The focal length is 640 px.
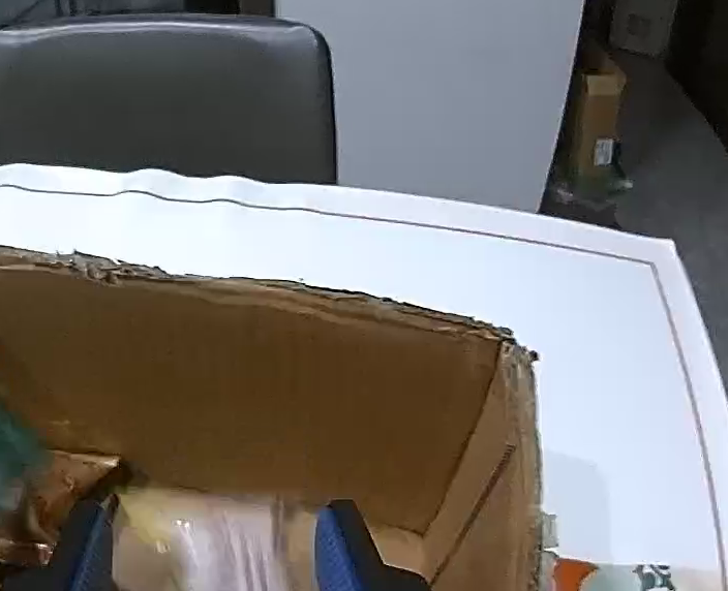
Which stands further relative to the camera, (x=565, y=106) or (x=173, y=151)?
(x=565, y=106)

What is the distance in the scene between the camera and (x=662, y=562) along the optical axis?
30.4cm

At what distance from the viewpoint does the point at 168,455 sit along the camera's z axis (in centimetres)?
27.9

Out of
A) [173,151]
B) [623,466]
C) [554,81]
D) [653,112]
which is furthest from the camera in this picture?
[653,112]

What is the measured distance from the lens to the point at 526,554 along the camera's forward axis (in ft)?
0.485

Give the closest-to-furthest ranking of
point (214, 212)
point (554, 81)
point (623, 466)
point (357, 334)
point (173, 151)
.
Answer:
point (357, 334), point (623, 466), point (214, 212), point (173, 151), point (554, 81)

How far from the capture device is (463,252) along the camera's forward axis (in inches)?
18.73

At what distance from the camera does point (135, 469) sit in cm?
29.4

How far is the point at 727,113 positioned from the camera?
2.369 meters

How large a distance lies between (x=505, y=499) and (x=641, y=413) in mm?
245

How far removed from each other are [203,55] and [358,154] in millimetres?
860

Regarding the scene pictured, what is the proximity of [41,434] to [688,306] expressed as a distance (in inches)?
18.08

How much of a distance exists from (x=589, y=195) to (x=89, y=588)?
4.809 ft

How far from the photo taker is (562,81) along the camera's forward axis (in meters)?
1.210

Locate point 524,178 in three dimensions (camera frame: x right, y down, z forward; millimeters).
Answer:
(363, -258, 1371)

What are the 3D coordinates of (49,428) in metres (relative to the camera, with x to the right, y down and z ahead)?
(-0.153, 0.065, 0.281)

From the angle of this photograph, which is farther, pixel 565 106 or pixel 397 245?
pixel 565 106

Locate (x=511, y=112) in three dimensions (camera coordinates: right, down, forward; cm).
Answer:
(31.7, -37.7, 126.9)

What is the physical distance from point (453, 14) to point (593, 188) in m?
0.513

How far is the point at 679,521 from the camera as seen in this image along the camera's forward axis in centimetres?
32.3

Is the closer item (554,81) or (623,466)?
(623,466)

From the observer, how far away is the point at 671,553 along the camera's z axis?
30.8cm

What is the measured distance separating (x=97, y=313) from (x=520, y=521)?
0.525 ft
